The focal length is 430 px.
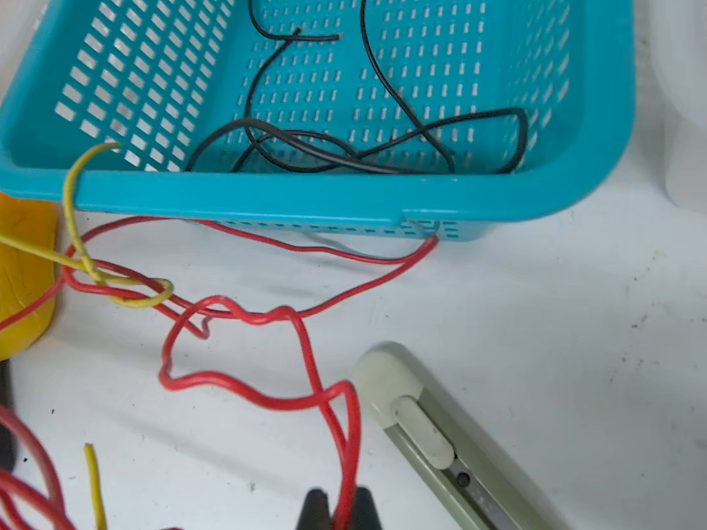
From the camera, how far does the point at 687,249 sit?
205mm

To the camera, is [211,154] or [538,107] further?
[211,154]

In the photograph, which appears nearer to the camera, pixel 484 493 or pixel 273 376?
pixel 484 493

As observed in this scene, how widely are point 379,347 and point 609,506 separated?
0.114m

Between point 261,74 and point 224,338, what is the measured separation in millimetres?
176

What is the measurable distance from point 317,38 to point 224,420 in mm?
241

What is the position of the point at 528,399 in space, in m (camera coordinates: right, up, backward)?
(0.080, -0.058, -0.200)

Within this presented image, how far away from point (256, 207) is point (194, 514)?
0.164 meters

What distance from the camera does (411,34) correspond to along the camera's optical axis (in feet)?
0.937

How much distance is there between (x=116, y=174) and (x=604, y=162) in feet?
0.551

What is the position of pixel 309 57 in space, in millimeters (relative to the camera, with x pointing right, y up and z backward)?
(-31, 136, -302)

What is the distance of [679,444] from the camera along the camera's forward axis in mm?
181

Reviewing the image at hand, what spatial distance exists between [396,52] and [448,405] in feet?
0.687

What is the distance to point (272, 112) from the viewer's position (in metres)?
0.293

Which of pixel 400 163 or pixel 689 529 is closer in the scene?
pixel 689 529

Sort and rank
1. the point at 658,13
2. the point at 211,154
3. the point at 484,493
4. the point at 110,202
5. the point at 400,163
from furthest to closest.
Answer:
the point at 211,154 > the point at 400,163 > the point at 484,493 > the point at 110,202 > the point at 658,13

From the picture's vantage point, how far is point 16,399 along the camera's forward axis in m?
0.269

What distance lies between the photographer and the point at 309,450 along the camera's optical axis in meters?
0.215

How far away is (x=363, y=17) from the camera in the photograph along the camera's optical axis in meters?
0.297

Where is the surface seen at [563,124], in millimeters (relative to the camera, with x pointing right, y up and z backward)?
(68, 43, -143)

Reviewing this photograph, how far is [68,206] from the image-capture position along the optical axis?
166 millimetres

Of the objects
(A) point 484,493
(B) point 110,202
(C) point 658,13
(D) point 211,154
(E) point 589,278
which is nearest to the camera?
(C) point 658,13

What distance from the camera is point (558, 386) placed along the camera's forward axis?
0.198m
